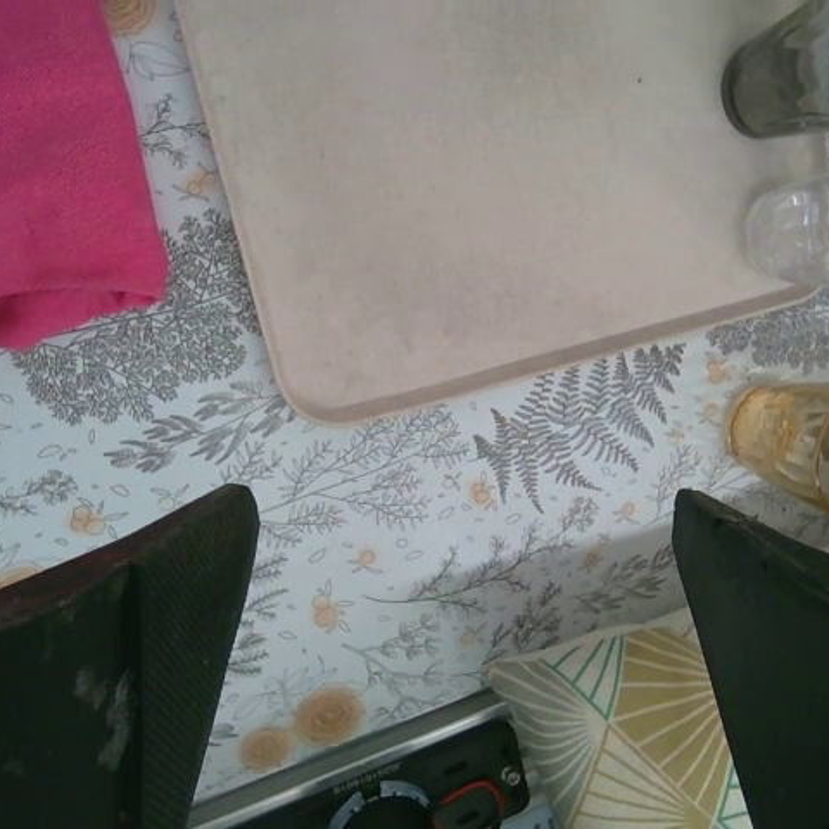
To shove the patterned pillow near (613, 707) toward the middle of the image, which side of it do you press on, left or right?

Right

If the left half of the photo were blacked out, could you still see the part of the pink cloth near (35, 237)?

No

